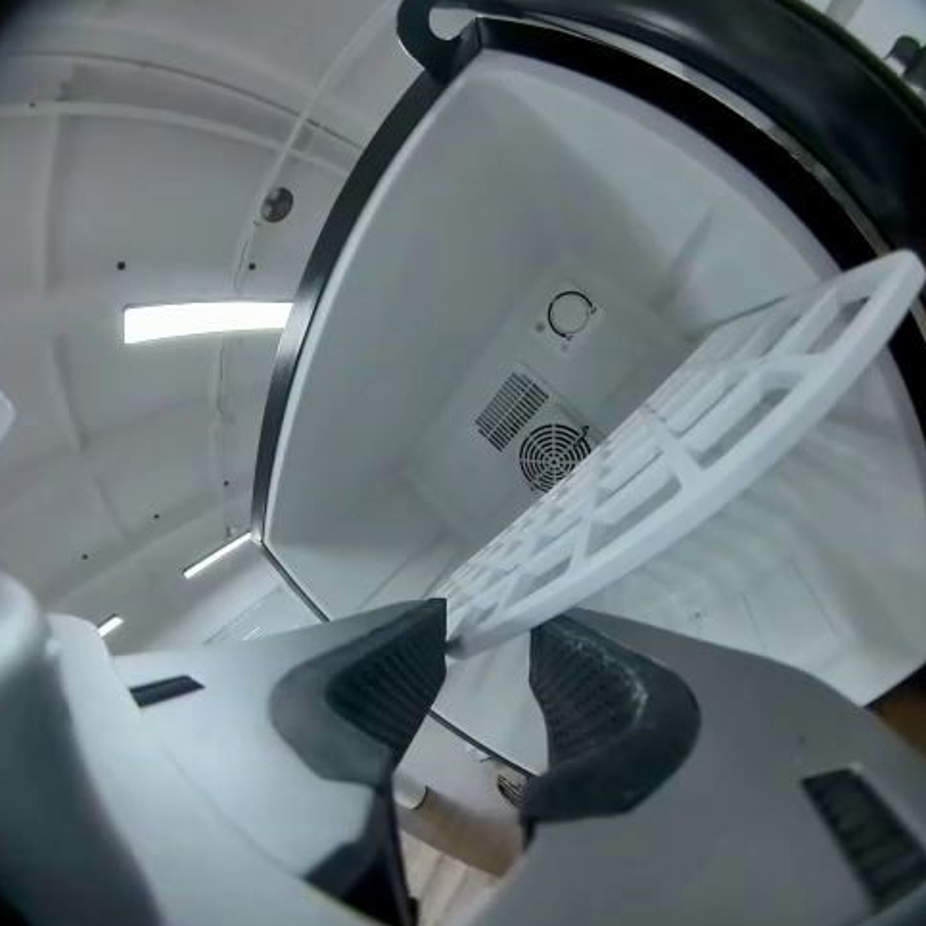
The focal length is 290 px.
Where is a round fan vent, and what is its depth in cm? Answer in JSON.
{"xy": [551, 451], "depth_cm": 30.4}
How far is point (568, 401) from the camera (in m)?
0.290
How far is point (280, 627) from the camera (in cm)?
300.3
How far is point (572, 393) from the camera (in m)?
0.286
